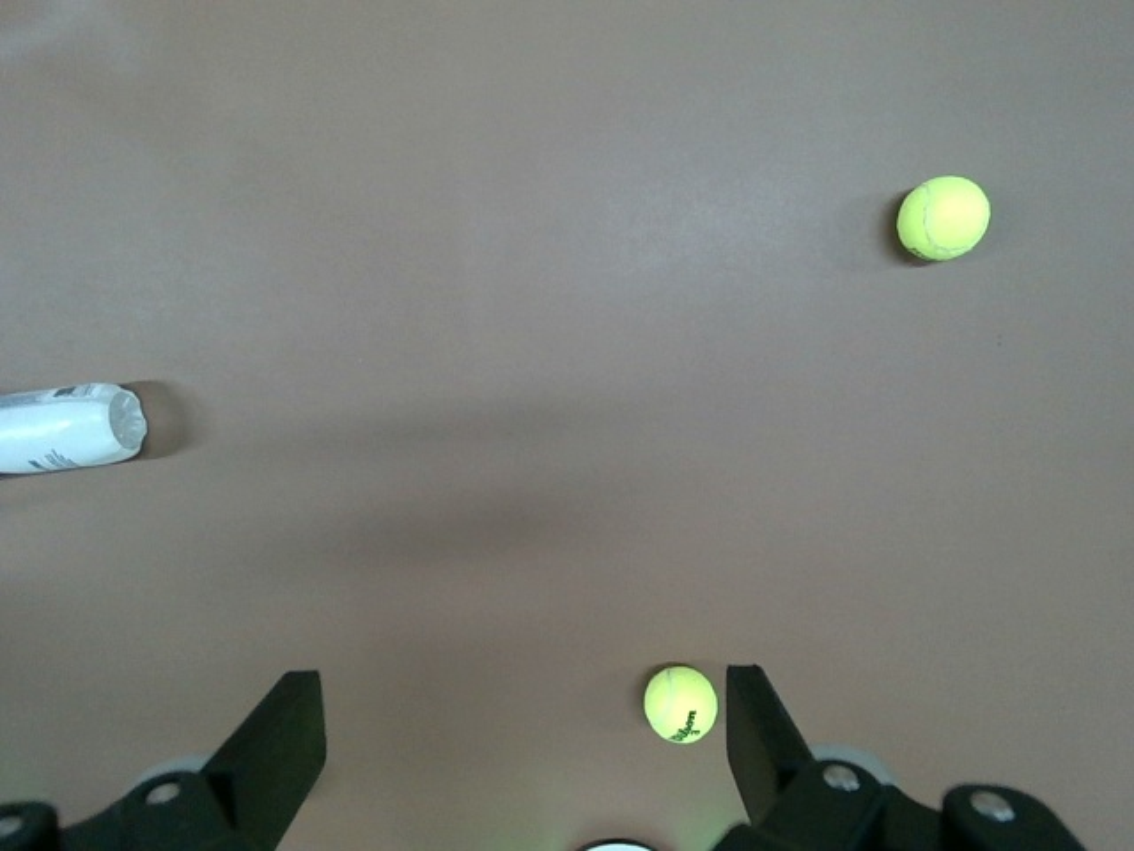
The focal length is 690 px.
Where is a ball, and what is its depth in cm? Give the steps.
Position in the image: (943, 217)
Opposite edges: (914, 189), (972, 246)
Span in the image = sqrt((972 - 914)**2 + (246 - 189)**2) = 81 px
Actual span ~ 6.6 cm
Depth = focal length * actual span / span in the image = 690 * 6.6 / 81 = 56.2 cm
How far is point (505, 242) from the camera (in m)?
0.62
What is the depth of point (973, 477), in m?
0.64
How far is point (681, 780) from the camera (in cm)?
70.9
